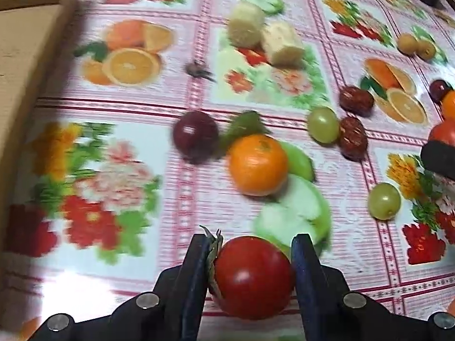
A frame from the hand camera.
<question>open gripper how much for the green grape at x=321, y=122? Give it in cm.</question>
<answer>2.2 centimetres</answer>
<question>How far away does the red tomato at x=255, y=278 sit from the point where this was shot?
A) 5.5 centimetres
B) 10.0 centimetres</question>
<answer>B) 10.0 centimetres</answer>
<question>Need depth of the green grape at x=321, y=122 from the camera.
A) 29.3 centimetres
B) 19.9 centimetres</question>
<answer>B) 19.9 centimetres</answer>
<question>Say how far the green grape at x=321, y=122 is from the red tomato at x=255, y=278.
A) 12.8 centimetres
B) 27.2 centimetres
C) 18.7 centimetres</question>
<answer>A) 12.8 centimetres</answer>
